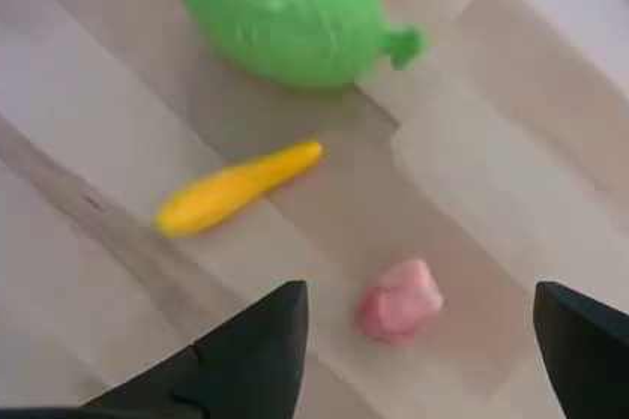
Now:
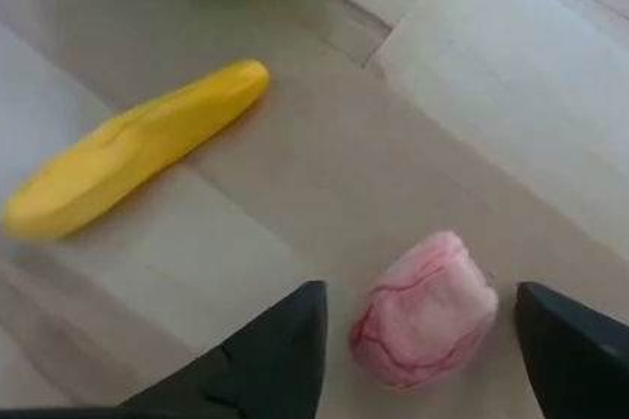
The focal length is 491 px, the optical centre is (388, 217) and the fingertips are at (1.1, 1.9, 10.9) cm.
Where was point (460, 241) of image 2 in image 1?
[425, 265]
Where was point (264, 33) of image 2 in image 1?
[322, 121]
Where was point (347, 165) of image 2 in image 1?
[364, 209]
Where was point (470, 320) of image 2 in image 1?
[426, 311]
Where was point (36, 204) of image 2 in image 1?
[179, 215]
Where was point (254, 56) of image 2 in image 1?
[316, 137]
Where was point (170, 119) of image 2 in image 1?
[262, 173]
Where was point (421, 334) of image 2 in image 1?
[397, 315]
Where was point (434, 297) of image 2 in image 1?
[406, 296]
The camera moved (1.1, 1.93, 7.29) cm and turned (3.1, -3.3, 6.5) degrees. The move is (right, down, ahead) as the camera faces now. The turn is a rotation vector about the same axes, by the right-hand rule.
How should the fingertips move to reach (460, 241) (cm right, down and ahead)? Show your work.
In image 1: (425, 265)
Lens distortion: small
Without the rotation = (425, 265) rotated by (-3.1, 3.3, -6.5) degrees = (461, 286)
Parallax in y = 286 - 241 = 45 px
Pixels from centre = 286 - 217 = 69 px
Depth = (focal length · move down - pixels from centre · move ahead) / parallax = (491 · 1.93 - 69 · 7.29) / 45 = (947.63 - 503.01) / 45 = 444.62 / 45 = 9.9 cm
Right of the camera = (x - centre x) · depth / focal length = (460 - 388) · 9.9 / 491 = 1.5 cm
Down from the camera = (y - centre y) · depth / focal length = (241 - 217) · 9.9 / 491 = 0.5 cm
From the fingertips = (right, down, depth) - fingertips = (1.5, 0.5, 9.9) - (1.1, 1.9, 10.9) = (0.4, -1.4, -1.0) cm
Would closing now pinch that exact spot? maybe
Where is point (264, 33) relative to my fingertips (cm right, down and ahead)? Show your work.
In image 1: (322, 121)
Lens distortion: small
Without the rotation = (322, 121) rotated by (-3.1, 3.3, -6.5) degrees = (342, 155)
Parallax in y = 155 - 33 = 122 px
Pixels from centre = 155 - 217 = -62 px
Depth = (focal length · move down - pixels from centre · move ahead) / parallax = (491 · 1.93 - (-62) · 7.29) / 122 = (947.63 - (-451.98)) / 122 = 1399.61 / 122 = 11.5 cm
Right of the camera = (x - centre x) · depth / focal length = (264 - 388) · 11.5 / 491 = -2.9 cm
Down from the camera = (y - centre y) · depth / focal length = (33 - 217) · 11.5 / 491 = -4.3 cm
From the fingertips = (right, down, depth) - fingertips = (-2.9, -4.3, 11.5) - (1.1, 1.9, 10.9) = (-4.0, -6.2, 0.6) cm
Would closing now pinch that exact spot? no
